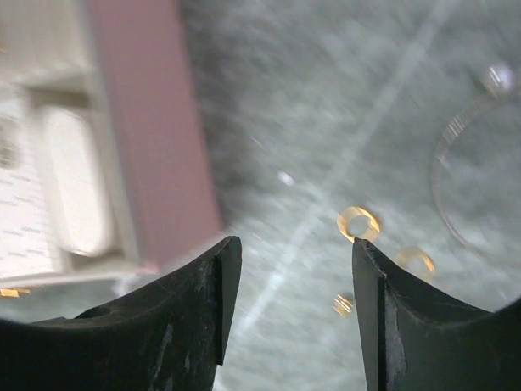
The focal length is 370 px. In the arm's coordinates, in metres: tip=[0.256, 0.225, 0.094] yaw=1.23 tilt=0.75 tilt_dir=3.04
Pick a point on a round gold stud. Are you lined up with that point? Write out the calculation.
Round gold stud: at (352, 212)
Spot straight below the gripper: (333, 210)
Offset right in the picture ~ 0.012 m
Offset up in the picture ~ -0.001 m
Picture right, in the arm's axes = (cos(yaw), sin(yaw)) = (cos(1.23), sin(1.23)) = (0.334, 0.942)
Picture up, in the arm's axes = (-sin(yaw), cos(yaw)) = (-0.942, 0.334)
Move = offset right * picture right + offset up * picture up = 0.012 * (0.334, 0.942) + (-0.001) * (-0.942, 0.334) = (0.005, 0.011) m
Target = tip + move = (0.256, 0.225) + (0.005, 0.011) = (0.261, 0.236) m
Length of the move = sqrt(0.005**2 + 0.011**2) = 0.012 m
Lined up (within 0.02 m)? 0.012 < 0.02, so yes
